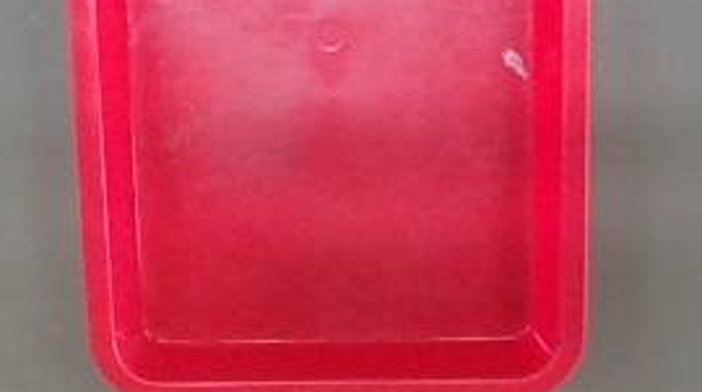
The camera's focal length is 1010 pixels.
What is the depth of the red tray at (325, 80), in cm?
51.9
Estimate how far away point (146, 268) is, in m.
0.561
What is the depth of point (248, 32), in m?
0.543
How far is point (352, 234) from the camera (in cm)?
55.5
